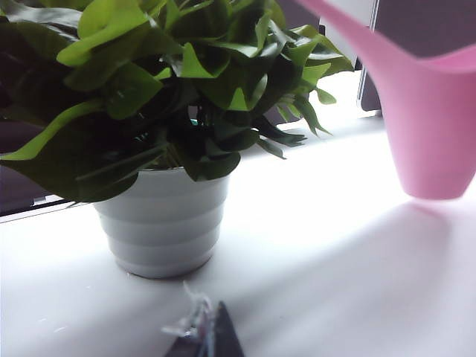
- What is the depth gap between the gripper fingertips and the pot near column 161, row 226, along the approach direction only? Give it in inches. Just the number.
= 7.3
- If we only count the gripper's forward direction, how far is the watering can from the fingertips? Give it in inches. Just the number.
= 13.2
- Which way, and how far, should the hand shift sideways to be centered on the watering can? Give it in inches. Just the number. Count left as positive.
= -9.3
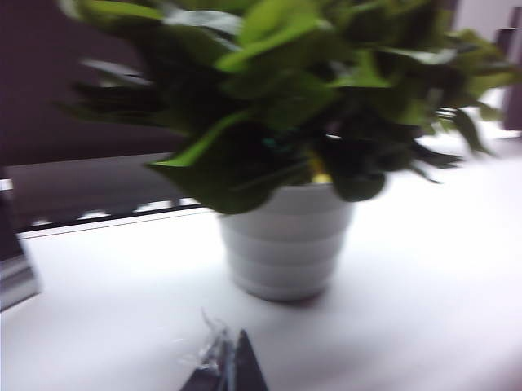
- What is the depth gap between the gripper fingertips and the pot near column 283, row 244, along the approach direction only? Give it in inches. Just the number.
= 7.5
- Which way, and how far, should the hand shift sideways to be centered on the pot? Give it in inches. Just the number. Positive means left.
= -0.8
